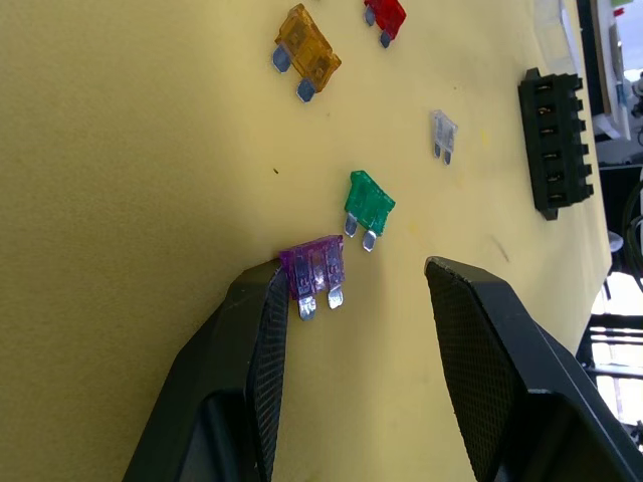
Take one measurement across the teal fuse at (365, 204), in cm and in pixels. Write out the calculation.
Actual size ≈ 1.8 cm
Edges: (351, 236), (375, 183)
Size in the image = √((375 - 351)² + (236 - 183)²) = 58 px
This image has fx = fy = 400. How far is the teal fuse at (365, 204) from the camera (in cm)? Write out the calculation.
Distance = focal length · actual size / size in the image = 400 · 1.8 / 58 = 12.4 cm
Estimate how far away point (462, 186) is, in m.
0.184
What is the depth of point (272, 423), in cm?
7.1
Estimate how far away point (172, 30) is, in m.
0.083
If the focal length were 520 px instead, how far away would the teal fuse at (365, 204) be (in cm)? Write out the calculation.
Distance = focal length · actual size / size in the image = 520 · 1.8 / 58 = 16.1 cm
